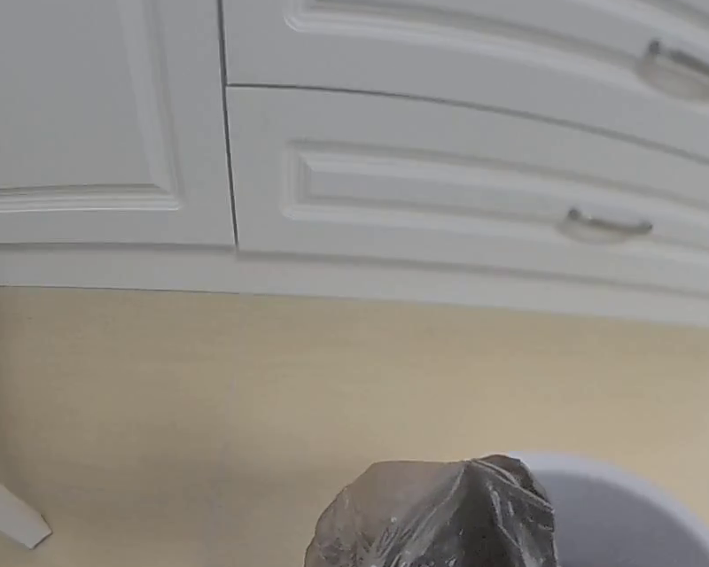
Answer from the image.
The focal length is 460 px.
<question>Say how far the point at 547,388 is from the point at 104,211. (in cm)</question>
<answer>About 53.0cm apart.</answer>
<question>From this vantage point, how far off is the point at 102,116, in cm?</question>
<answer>About 37.5cm from the camera.</answer>
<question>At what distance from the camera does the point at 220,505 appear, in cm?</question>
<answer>Its depth is about 37.4cm.</answer>
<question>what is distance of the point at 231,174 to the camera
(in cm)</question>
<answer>That's 43.5cm.</answer>
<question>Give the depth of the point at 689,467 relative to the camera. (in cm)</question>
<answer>The point at 689,467 sits about 44.4cm away.</answer>
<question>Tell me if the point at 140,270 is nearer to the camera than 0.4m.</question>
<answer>No.</answer>
